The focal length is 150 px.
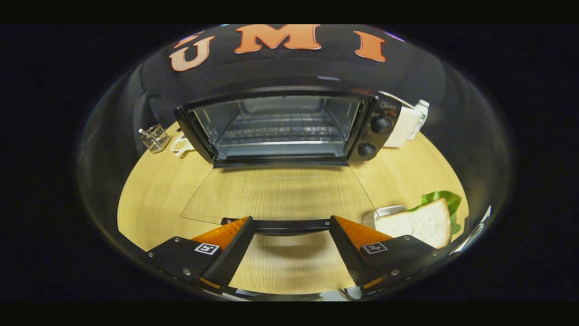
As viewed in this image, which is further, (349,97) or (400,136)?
(400,136)

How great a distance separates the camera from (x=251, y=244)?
8.34 inches

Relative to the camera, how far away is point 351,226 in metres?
0.116

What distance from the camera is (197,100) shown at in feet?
0.574

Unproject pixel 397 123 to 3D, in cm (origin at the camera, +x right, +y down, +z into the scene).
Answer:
(24.7, -12.4, 27.1)

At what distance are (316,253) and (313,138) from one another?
0.280 metres

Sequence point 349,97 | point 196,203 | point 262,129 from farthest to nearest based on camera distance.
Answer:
1. point 262,129
2. point 196,203
3. point 349,97

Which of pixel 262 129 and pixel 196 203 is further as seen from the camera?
pixel 262 129

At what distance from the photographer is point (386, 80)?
464mm

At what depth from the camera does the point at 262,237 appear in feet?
0.722

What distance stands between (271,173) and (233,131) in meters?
0.169

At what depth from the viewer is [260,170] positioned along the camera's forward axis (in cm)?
31.4

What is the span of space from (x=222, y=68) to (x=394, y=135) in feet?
2.323

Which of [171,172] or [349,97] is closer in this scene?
[349,97]

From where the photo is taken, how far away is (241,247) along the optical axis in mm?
103

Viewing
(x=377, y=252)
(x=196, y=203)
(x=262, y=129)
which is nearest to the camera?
(x=377, y=252)

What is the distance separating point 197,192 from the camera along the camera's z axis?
279 mm

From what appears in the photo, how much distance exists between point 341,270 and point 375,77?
0.780 metres

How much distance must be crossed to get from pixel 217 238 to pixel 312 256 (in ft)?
0.564

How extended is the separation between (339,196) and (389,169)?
0.161 metres

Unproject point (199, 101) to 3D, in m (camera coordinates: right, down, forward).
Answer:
(-0.149, -0.123, 0.176)

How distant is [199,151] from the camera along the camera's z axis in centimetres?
26.7

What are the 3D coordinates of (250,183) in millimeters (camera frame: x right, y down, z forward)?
(-87, 33, 294)
